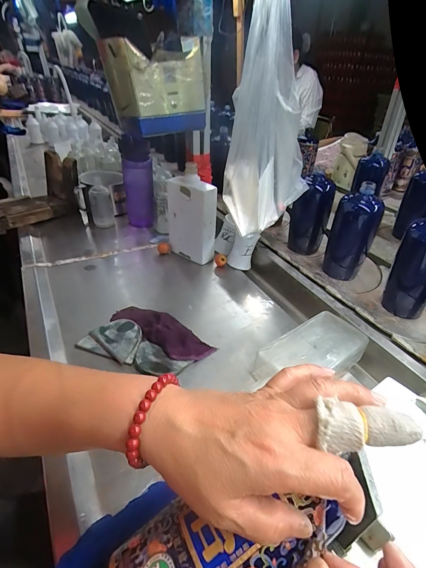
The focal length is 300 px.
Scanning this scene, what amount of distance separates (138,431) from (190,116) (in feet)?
1.862

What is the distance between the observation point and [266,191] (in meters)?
0.511

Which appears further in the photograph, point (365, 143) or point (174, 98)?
point (365, 143)

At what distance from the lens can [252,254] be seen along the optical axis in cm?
70.8

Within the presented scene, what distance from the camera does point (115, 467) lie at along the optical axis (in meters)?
0.338

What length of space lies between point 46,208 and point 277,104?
2.198 feet

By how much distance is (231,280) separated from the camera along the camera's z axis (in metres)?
0.679

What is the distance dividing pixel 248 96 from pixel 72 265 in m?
0.488

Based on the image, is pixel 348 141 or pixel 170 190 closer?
pixel 170 190

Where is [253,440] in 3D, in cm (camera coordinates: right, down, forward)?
(2.4, 9.1, 17.3)

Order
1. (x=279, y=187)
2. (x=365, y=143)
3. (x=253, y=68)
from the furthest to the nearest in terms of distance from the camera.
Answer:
(x=365, y=143) > (x=279, y=187) > (x=253, y=68)

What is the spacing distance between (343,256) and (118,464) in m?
0.544

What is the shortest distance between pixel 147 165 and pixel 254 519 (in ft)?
2.499

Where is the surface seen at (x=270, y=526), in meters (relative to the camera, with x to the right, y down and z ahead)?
(0.033, 0.137, 0.166)

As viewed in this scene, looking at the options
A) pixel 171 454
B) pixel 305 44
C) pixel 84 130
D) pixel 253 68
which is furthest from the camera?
pixel 305 44

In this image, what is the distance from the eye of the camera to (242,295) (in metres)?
0.625

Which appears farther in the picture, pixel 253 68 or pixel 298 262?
pixel 298 262

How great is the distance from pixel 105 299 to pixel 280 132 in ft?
1.453

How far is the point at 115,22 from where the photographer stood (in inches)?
22.28

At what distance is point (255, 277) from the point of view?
0.717 metres

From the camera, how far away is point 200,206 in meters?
0.633

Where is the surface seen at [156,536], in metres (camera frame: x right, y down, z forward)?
(-0.037, 0.170, 0.202)

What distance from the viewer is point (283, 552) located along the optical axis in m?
0.186
